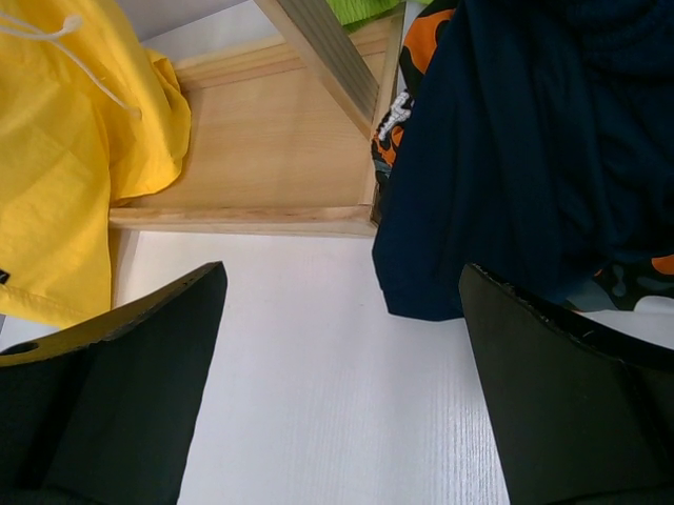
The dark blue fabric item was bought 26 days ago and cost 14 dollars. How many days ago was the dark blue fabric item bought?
26 days ago
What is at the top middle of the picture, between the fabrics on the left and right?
A light wooden frame or tray
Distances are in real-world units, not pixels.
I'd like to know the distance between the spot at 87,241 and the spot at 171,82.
262 mm
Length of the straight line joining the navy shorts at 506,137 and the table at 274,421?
341 mm
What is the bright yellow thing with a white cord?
It is a piece of yellow fabric that looks like clothing with a drawstring.
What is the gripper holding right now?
Nothing, its jaws are empty.
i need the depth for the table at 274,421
421 mm
